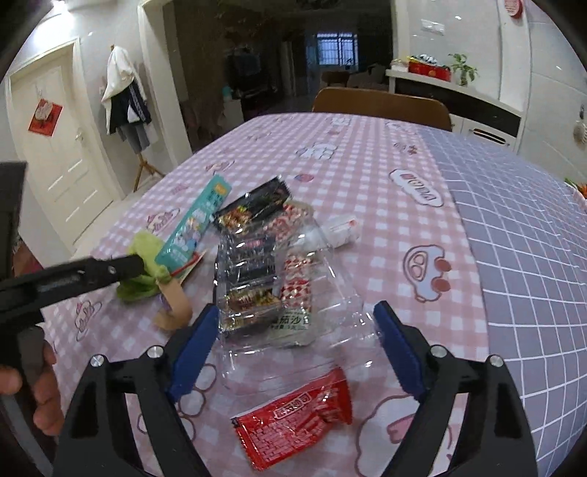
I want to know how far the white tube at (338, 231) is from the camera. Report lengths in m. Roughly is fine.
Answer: Approximately 0.19 m.
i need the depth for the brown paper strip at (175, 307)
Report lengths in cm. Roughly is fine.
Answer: Close to 14 cm.
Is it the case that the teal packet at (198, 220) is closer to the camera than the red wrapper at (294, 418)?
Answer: no
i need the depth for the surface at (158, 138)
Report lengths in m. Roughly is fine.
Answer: The camera is 1.71 m from the surface at (158, 138).
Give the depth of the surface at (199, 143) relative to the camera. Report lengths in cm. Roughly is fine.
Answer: It's about 259 cm away.
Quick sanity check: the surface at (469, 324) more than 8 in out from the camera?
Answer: no
